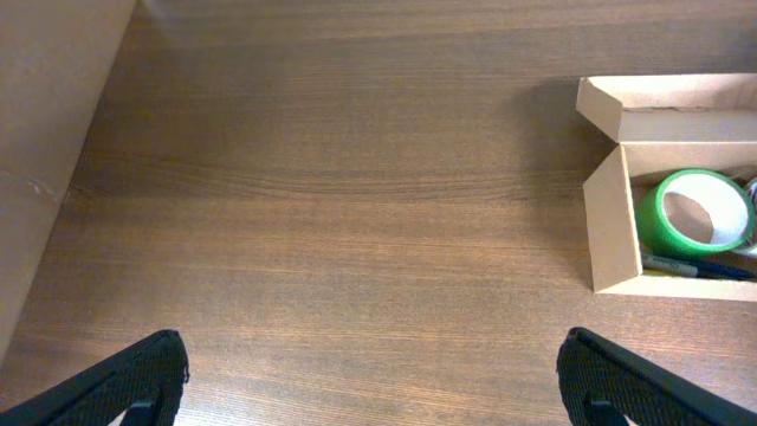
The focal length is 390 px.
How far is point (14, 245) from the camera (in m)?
0.51
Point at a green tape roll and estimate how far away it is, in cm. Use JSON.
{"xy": [698, 184], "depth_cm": 41.6}
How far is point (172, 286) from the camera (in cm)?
49.9
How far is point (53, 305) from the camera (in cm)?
51.3
